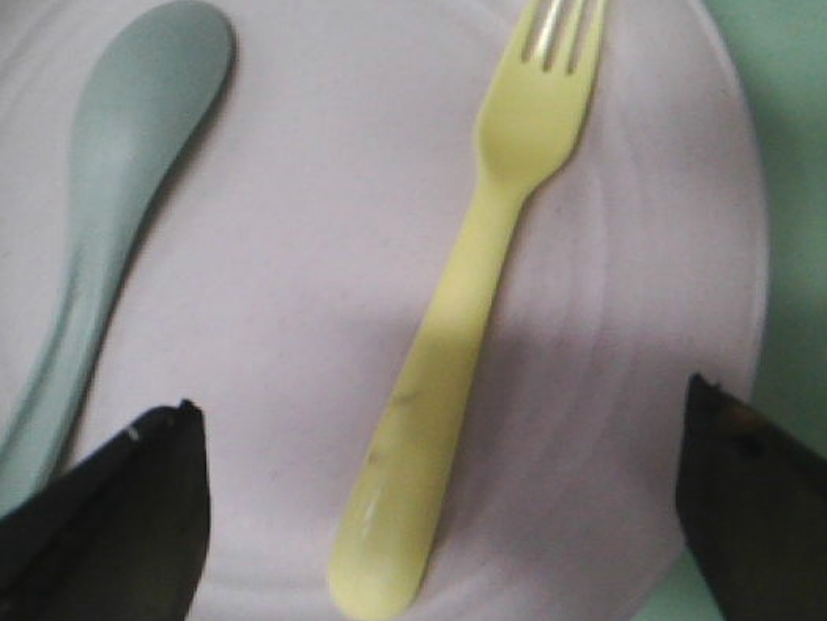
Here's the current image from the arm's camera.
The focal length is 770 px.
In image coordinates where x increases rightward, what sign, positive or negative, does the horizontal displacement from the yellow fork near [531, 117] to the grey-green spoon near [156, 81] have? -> negative
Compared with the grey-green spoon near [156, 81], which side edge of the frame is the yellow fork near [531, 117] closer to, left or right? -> right
